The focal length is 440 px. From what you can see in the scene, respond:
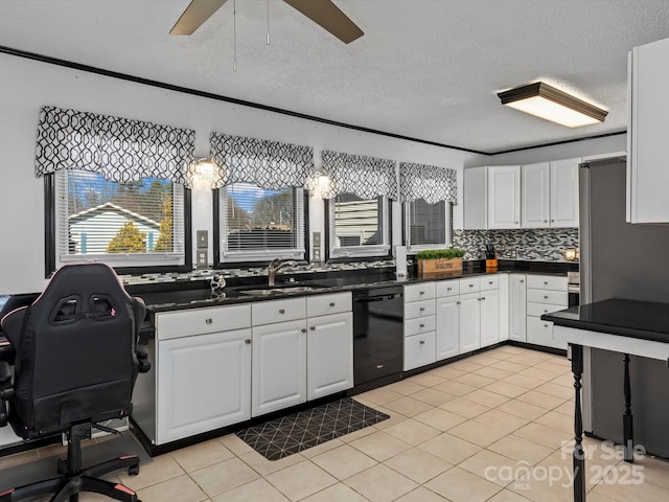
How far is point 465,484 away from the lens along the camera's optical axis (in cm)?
238

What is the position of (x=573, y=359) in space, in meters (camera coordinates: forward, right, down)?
(2.06, 1.11, 0.50)

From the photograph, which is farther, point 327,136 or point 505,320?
point 505,320

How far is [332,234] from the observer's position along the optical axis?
14.5 ft

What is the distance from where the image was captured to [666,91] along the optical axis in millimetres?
1592

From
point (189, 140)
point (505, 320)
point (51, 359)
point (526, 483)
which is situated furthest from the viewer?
point (505, 320)

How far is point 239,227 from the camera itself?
12.3ft

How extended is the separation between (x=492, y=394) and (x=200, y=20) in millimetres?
3444

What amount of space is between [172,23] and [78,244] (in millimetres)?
1584

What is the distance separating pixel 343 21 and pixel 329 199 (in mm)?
2616

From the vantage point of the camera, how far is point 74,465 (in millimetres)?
2191

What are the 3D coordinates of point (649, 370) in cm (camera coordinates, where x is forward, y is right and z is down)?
(262, 187, 71)

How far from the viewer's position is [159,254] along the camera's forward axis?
3.32 metres

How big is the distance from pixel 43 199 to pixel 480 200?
4745mm

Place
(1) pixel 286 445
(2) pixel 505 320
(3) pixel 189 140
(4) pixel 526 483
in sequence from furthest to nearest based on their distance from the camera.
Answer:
(2) pixel 505 320 > (3) pixel 189 140 > (1) pixel 286 445 > (4) pixel 526 483

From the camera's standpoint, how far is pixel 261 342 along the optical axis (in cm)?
311

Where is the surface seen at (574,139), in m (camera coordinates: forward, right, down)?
(5.33, 2.89, -1.34)

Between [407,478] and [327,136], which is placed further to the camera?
[327,136]

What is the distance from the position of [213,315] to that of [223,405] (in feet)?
1.98

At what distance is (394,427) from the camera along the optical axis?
10.2ft

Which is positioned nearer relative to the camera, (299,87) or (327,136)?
(299,87)

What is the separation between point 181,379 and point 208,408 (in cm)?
28

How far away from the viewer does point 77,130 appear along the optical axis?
115 inches
